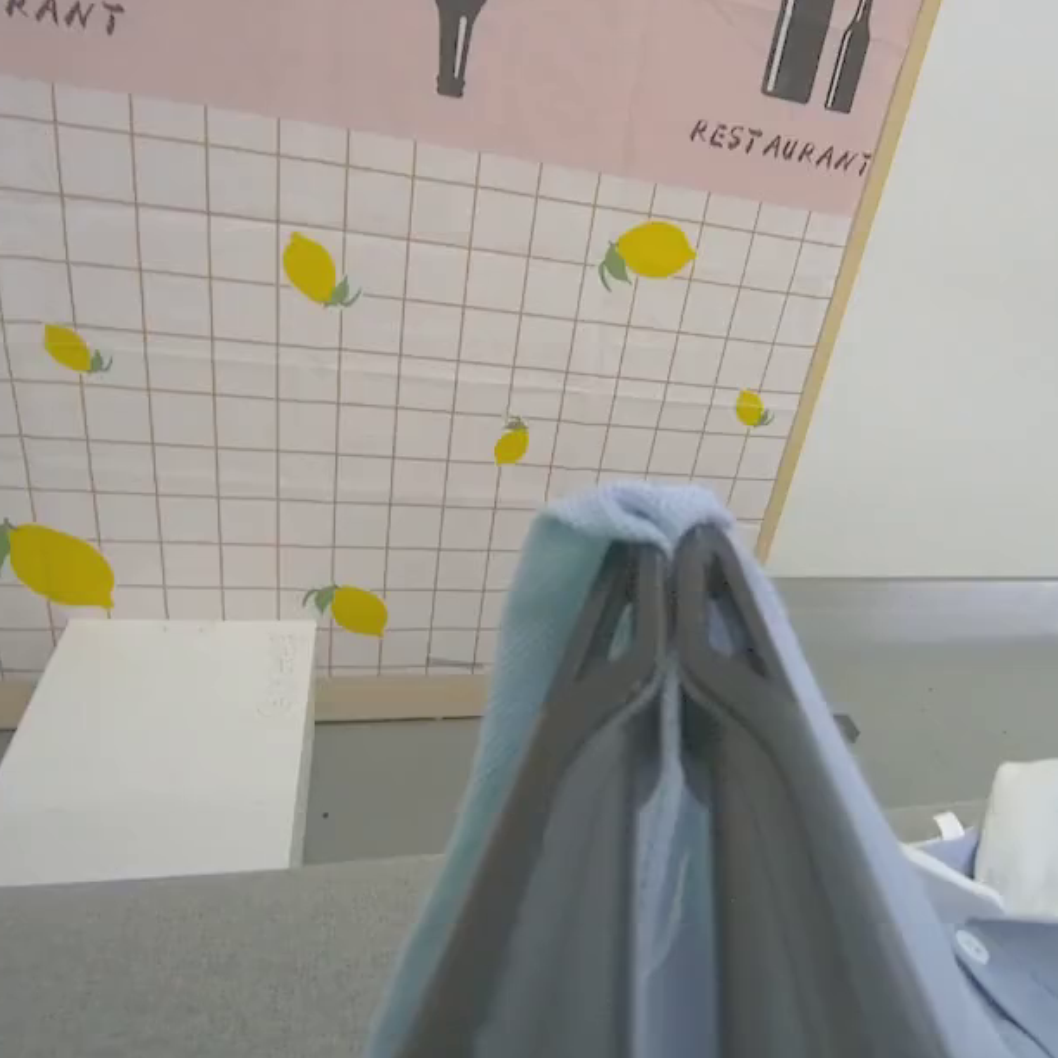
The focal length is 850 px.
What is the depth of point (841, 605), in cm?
133.8
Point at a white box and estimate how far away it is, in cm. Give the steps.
Location: (139, 747)
Edge pixels: (7, 749), (312, 749)
Size in pixels = 312 - 7 = 305 px
Actual size ≈ 23.4 cm
Depth = focal length · actual size / size in pixels = 850 · 23.4 / 305 = 65.2 cm
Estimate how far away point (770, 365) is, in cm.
83.2
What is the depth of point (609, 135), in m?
0.685
